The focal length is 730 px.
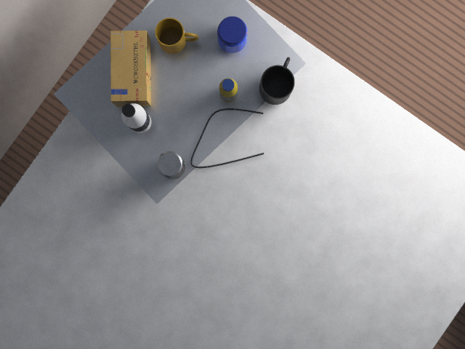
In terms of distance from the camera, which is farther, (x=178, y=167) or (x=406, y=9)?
(x=406, y=9)

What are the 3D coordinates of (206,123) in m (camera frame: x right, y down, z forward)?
(-0.069, -0.136, 1.955)

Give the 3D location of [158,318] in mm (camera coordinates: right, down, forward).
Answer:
(-198, 381, 1933)

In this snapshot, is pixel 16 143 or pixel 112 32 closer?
pixel 112 32

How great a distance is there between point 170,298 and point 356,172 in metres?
0.60

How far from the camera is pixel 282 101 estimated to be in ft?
6.32

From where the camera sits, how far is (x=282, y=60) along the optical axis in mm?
1969

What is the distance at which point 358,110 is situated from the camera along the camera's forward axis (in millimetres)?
1962

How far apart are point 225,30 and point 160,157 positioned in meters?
0.37

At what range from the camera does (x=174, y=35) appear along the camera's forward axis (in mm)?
1968

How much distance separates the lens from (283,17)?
273.9 centimetres

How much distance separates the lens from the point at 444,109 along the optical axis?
8.927 ft

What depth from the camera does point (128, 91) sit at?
73.56 inches

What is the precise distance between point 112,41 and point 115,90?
0.13 metres

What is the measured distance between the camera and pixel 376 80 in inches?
107.34

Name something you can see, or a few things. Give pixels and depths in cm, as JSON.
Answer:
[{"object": "mug", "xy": [172, 35], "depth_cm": 196.8}, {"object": "can", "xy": [171, 165], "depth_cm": 183.1}]

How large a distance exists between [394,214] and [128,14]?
1344 mm

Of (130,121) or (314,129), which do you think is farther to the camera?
(314,129)
